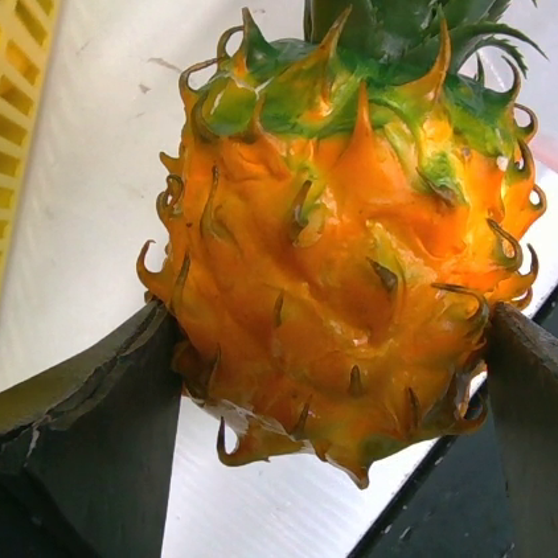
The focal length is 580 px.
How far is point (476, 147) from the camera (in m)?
0.114
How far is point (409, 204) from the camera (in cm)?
10.7
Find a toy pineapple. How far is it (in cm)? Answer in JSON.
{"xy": [347, 241], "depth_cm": 10.7}
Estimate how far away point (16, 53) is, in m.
0.239
